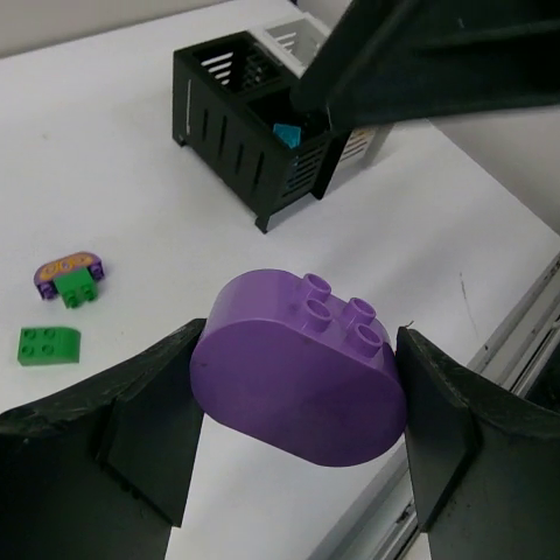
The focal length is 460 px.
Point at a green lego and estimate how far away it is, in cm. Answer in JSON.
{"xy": [43, 344], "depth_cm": 41.5}
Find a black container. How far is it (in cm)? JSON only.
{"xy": [256, 90], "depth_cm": 50.2}
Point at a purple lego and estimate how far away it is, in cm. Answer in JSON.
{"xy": [292, 366], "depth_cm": 11.8}
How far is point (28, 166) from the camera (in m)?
0.525
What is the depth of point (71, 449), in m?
0.068
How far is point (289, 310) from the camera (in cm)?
12.1
